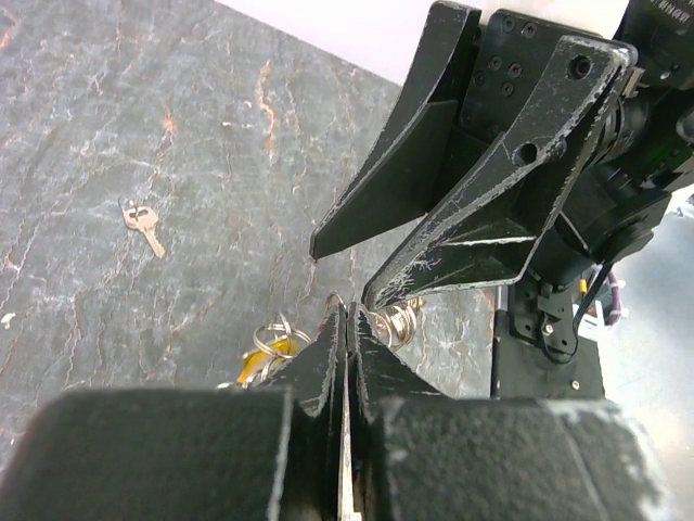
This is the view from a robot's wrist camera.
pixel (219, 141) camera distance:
42.8 cm
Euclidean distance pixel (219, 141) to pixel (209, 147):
1.3 cm
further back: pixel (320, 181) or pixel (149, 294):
Pixel (320, 181)
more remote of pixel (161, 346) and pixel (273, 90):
Pixel (273, 90)
